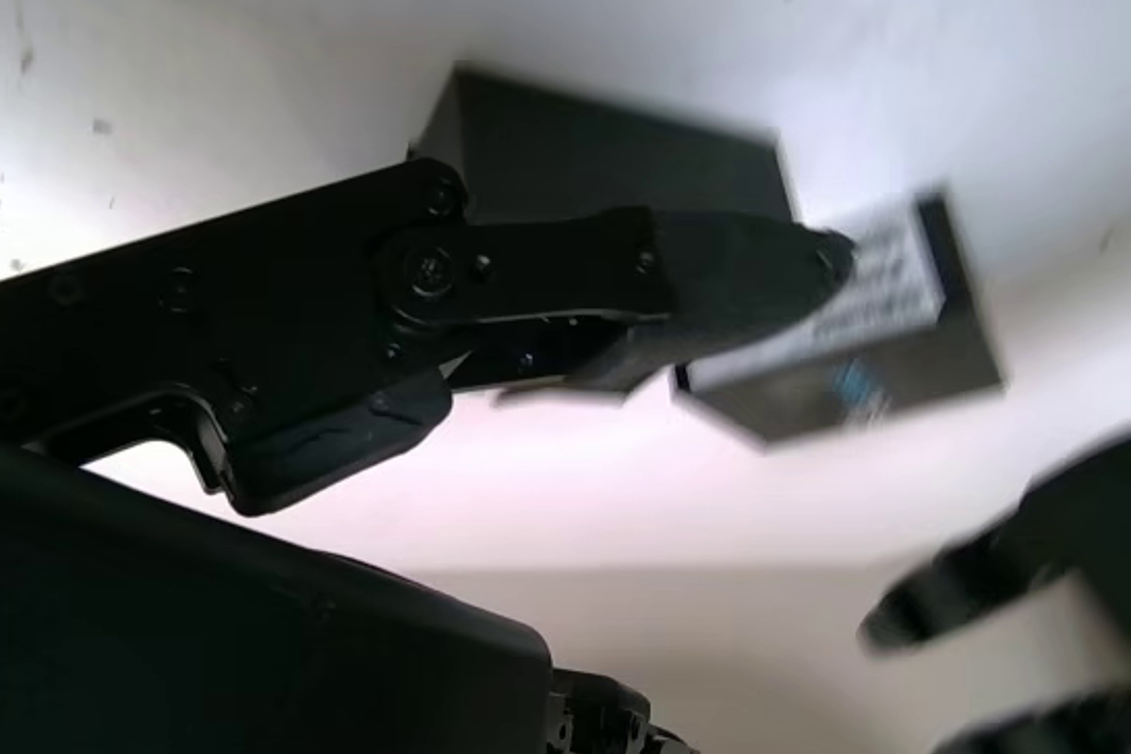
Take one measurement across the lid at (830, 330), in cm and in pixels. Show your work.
True size ≈ 9.1 cm
Edge pixels: (671, 381), (975, 285)
Size in the image = √((975 − 671)² + (381 − 285)²) = 319 px
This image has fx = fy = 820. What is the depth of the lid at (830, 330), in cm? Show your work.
Depth = focal length × true size / size in the image = 820 × 9.1 / 319 = 23.4 cm
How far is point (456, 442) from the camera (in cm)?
41.8
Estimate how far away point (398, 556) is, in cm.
70.0
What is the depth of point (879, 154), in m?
0.218
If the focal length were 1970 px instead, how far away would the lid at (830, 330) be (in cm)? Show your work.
Depth = focal length × true size / size in the image = 1970 × 9.1 / 319 = 56.2 cm
